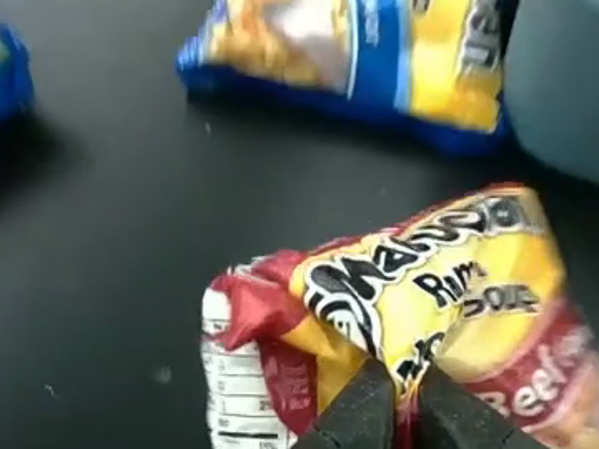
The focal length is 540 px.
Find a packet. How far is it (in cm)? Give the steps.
Pixel: (375, 52)
Edge pixels: (177, 68), (501, 68)
Size in the image = 501 - 177 = 324 px
True size ≈ 11.4 cm
Depth = focal length · true size / size in the image = 540 · 11.4 / 324 = 19.0 cm
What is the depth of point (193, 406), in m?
0.167
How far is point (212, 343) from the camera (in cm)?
11.9
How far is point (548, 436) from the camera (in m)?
0.119
